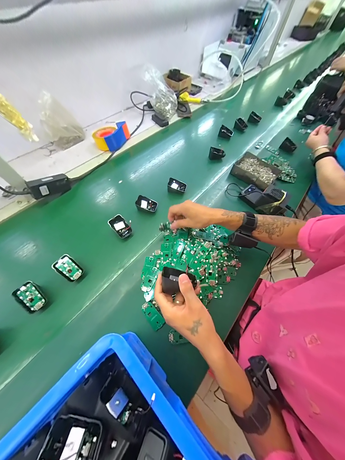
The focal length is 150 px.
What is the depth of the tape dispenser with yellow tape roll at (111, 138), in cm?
66.9
